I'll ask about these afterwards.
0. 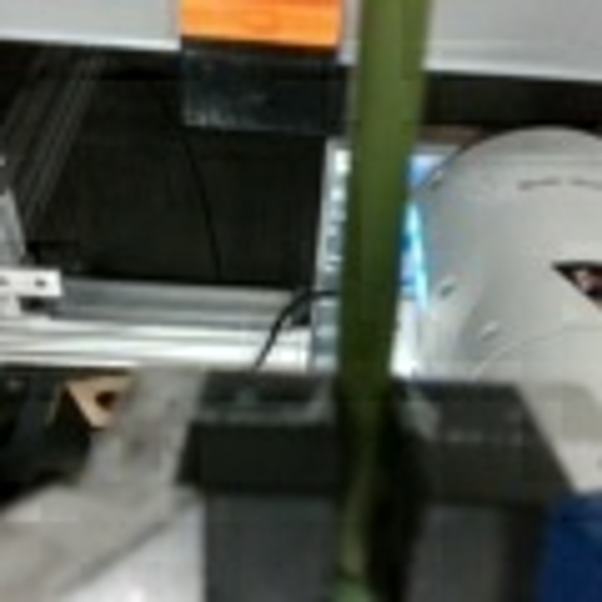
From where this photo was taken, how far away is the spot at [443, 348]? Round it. 17 in
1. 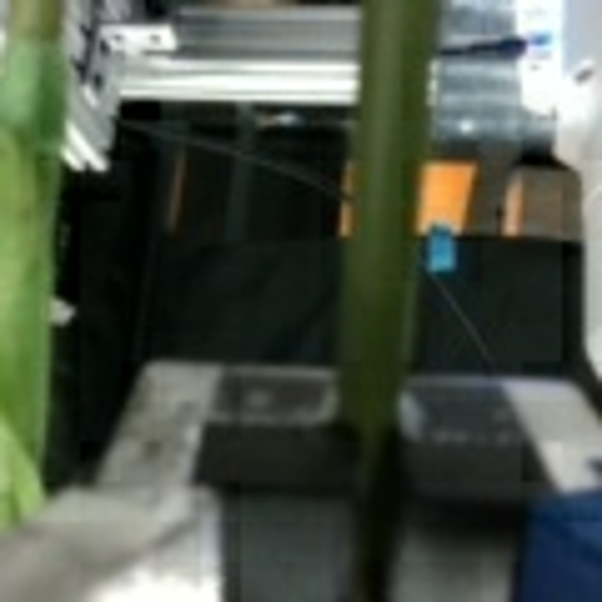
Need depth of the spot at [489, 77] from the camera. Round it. 21 in
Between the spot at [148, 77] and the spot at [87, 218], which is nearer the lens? The spot at [148, 77]
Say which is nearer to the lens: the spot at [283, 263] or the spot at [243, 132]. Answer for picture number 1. The spot at [283, 263]
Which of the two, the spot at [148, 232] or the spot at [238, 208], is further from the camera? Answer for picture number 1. The spot at [238, 208]
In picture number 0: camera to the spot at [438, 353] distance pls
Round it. 17 in
